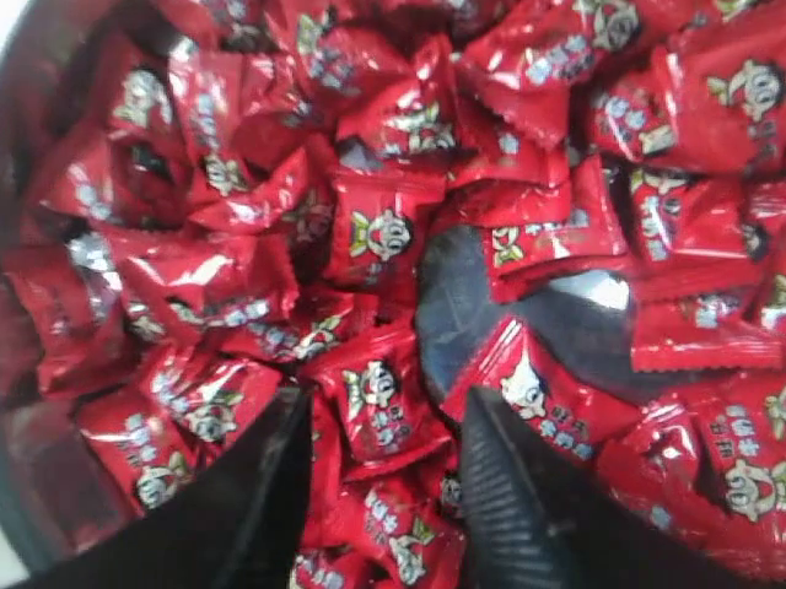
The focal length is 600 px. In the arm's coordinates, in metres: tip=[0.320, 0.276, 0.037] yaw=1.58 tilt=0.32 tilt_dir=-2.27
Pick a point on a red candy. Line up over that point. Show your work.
Red candy: pixel (132, 436)
Where the gripper would land: (421, 371)
Gap right in the picture ≈ -0.074 m
Gap up in the picture ≈ -0.020 m
Picture right, in the arm's axes = (cos(yaw), sin(yaw)) = (cos(1.58), sin(1.58)) = (-0.009, 1.000)
Picture up, in the arm's axes = (-sin(yaw), cos(yaw)) = (-1.000, -0.009)
Move = gap right * picture right + gap up * picture up = -0.074 * (-0.009, 1.000) + (-0.020) * (-1.000, -0.009) = (0.021, -0.074) m
Target = tip + move = (0.320, 0.276) + (0.021, -0.074) = (0.341, 0.202) m
Distance to move = sqrt(0.021^2 + (-0.074)^2) = 0.077 m
Lined up already (within 0.02 m)? 0.077 >= 0.02, so no
